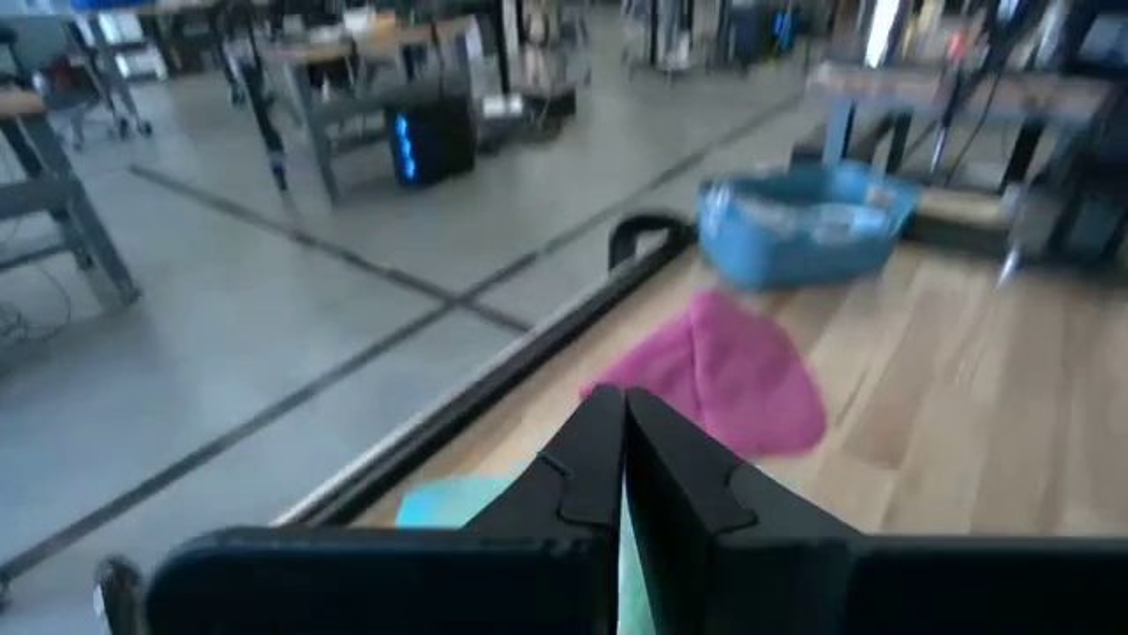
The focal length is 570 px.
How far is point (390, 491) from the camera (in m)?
0.394
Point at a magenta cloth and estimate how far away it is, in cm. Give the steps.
Location: (718, 362)
Edge pixels: (646, 341), (823, 410)
Size in the image = √((823 - 646)² + (410 - 341)²) = 190 px
Real size ≈ 14.9 cm
Distance = focal length · real size / size in the image = 570 · 14.9 / 190 = 44.7 cm
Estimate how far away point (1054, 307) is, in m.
0.536
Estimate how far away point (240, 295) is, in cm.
256.1
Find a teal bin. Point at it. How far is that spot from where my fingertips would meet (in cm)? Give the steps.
Where the fingertips would meet: pixel (620, 421), depth ≈ 11.0 cm
Teal bin: pixel (801, 223), depth ≈ 60.2 cm
Forward = object depth - fingertip depth = 60.2 - 11.0 = 49.2 cm
Right of the fingertips ≈ 23.7 cm
Down from the fingertips ≈ -12.3 cm
Straight-line distance = √(forward² + right² + down²) = √(49.2² + 23.7² + (-12.3)²) = 56.0 cm
